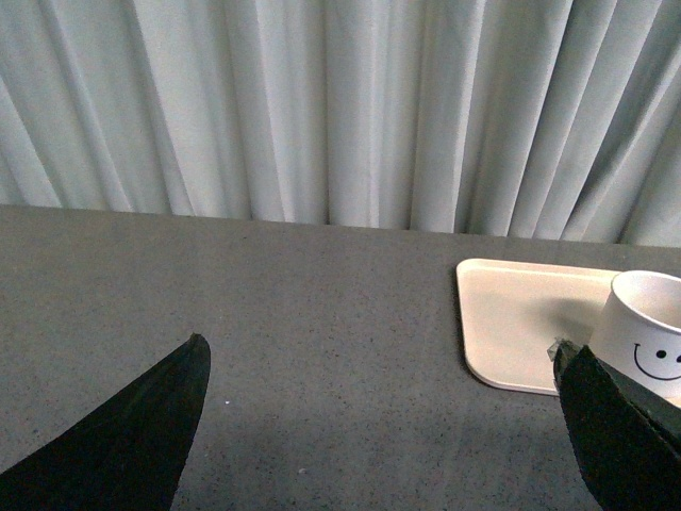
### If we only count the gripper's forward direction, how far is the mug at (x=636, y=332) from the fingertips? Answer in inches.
8.2 inches

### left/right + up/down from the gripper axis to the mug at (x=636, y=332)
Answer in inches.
Right by 9.8 inches, then down by 6.6 inches

